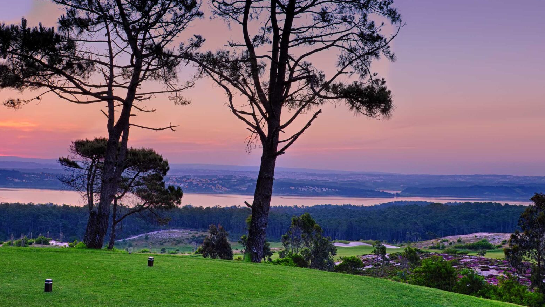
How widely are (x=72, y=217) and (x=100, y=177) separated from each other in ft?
168

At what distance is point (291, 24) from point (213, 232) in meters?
27.7

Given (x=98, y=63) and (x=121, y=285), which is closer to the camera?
(x=121, y=285)

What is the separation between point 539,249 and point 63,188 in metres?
32.4

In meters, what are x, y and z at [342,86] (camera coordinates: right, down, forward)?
(2.19, -2.14, 13.98)

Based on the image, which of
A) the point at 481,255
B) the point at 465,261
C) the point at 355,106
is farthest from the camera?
the point at 481,255

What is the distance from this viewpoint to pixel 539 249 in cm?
3175

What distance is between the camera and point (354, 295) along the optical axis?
703 centimetres

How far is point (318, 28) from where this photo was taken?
47.8ft

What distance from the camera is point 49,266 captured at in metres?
7.61

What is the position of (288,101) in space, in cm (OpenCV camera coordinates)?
(52, -179, 1475)

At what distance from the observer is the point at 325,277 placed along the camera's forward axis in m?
8.75

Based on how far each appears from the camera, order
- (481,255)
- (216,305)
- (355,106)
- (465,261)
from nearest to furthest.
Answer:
(216,305) < (355,106) < (465,261) < (481,255)

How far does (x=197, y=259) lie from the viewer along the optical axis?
1031 centimetres

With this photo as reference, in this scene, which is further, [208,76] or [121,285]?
[208,76]

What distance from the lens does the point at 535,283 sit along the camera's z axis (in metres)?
31.6

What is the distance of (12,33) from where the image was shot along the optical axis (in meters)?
12.1

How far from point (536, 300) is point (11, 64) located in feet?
96.8

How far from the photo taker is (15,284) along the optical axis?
19.9 feet

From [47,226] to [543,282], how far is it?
63.1 m

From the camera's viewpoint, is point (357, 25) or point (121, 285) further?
point (357, 25)

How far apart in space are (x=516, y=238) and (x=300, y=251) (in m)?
20.1

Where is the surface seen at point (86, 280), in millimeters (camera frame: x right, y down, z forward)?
(-2876, 1951, 6617)
